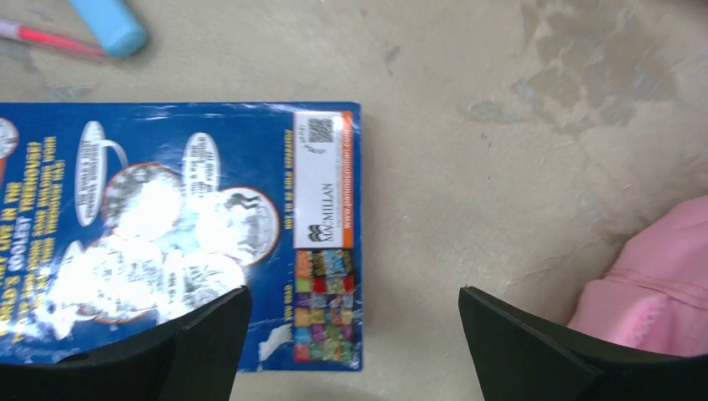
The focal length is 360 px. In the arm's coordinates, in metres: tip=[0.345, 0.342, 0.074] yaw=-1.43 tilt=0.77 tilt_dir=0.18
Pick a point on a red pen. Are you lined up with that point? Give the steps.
Red pen: at (67, 45)
Where the gripper would land, going straight down: (357, 282)
Offset right in the image ≈ -0.165 m
Offset up in the image ≈ 0.130 m
Image right, in the arm's axes = (cos(yaw), sin(yaw)) = (cos(-1.43), sin(-1.43)) = (0.140, -0.990)
Image up, in the arm's axes = (-sin(yaw), cos(yaw)) = (0.990, 0.140)
Move = offset right × image right + offset up × image up = -0.165 × (0.140, -0.990) + 0.130 × (0.990, 0.140) = (0.106, 0.182) m
Goal = tip + move = (0.345, 0.342) + (0.106, 0.182) = (0.451, 0.524) m
Distance to move = √(0.106² + 0.182²) = 0.211 m
Lined up (within 0.02 m)? 0.211 ≥ 0.02, so no
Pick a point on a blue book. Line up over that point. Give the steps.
Blue book: at (175, 202)
Where the gripper would land, going straight down: (357, 282)
Offset right in the image ≈ -0.088 m
Offset up in the image ≈ 0.039 m
Image right, in the arm's axes = (cos(yaw), sin(yaw)) = (cos(-1.43), sin(-1.43)) = (0.140, -0.990)
Image up, in the arm's axes = (-sin(yaw), cos(yaw)) = (0.990, 0.140)
Move = offset right × image right + offset up × image up = -0.088 × (0.140, -0.990) + 0.039 × (0.990, 0.140) = (0.026, 0.093) m
Goal = tip + move = (0.345, 0.342) + (0.026, 0.093) = (0.371, 0.435) m
Distance to move = √(0.026² + 0.093²) = 0.097 m
Lined up to begin with (within 0.02 m)? 0.097 ≥ 0.02, so no
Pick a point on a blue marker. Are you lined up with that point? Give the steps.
Blue marker: at (116, 28)
Where the gripper would land, going straight down: (357, 282)
Offset right in the image ≈ -0.125 m
Offset up in the image ≈ 0.130 m
Image right, in the arm's axes = (cos(yaw), sin(yaw)) = (cos(-1.43), sin(-1.43)) = (0.140, -0.990)
Image up, in the arm's axes = (-sin(yaw), cos(yaw)) = (0.990, 0.140)
Move = offset right × image right + offset up × image up = -0.125 × (0.140, -0.990) + 0.130 × (0.990, 0.140) = (0.111, 0.142) m
Goal = tip + move = (0.345, 0.342) + (0.111, 0.142) = (0.456, 0.484) m
Distance to move = √(0.111² + 0.142²) = 0.180 m
Lined up (within 0.02 m)? 0.180 ≥ 0.02, so no
